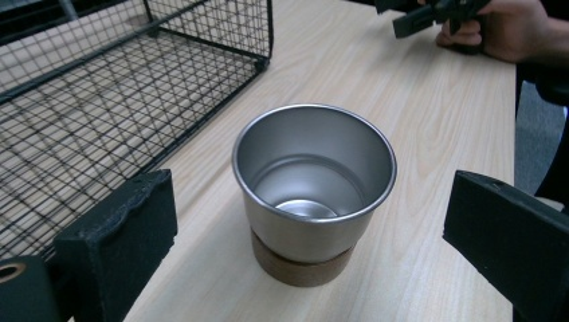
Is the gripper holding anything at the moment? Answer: No, the gripper isn't holding anything.
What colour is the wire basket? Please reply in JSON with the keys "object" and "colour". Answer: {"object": "wire basket", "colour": "black"}
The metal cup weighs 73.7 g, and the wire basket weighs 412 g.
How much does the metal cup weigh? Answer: 73.7 g
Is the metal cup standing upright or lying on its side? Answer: Standing upright
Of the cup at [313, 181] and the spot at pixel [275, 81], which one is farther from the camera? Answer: spot at pixel [275, 81]
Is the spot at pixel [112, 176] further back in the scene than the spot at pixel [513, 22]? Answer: no
